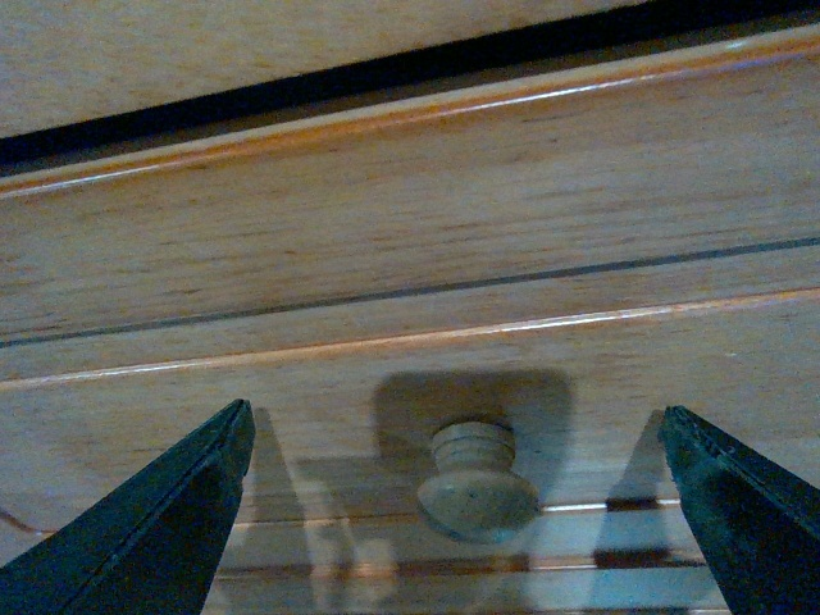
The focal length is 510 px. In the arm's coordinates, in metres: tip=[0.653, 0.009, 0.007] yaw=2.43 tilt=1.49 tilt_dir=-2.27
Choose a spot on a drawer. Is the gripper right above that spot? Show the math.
Drawer: pixel (410, 218)
Spot straight below the gripper: (454, 422)
Gap right in the picture ≈ 0.000 m
Gap up in the picture ≈ -0.001 m
Picture right, in the arm's axes = (cos(yaw), sin(yaw)) = (cos(2.43), sin(2.43)) = (-0.757, 0.653)
Picture up, in the arm's axes = (-sin(yaw), cos(yaw)) = (-0.653, -0.757)
Move = gap right × picture right + gap up × picture up = 0.000 × (-0.757, 0.653) + (-0.001) × (-0.653, -0.757) = (0.001, 0.001) m
Target = tip + move = (0.653, 0.009) + (0.001, 0.001) = (0.654, 0.010) m
Distance to move = √(0.001² + 0.001²) = 0.001 m
Lined up (within 0.02 m)? 0.001 < 0.02, so yes
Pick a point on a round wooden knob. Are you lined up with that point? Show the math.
Round wooden knob: pixel (477, 477)
Spot straight below the gripper: (454, 422)
Gap right in the picture ≈ 0.003 m
Gap up in the picture ≈ -0.008 m
Picture right, in the arm's axes = (cos(yaw), sin(yaw)) = (cos(2.43), sin(2.43)) = (-0.757, 0.653)
Picture up, in the arm's axes = (-sin(yaw), cos(yaw)) = (-0.653, -0.757)
Move = gap right × picture right + gap up × picture up = 0.003 × (-0.757, 0.653) + (-0.008) × (-0.653, -0.757) = (0.003, 0.008) m
Target = tip + move = (0.653, 0.009) + (0.003, 0.008) = (0.656, 0.017) m
Distance to move = √(0.003² + 0.008²) = 0.009 m
Lined up (within 0.02 m)? 0.009 < 0.02, so yes
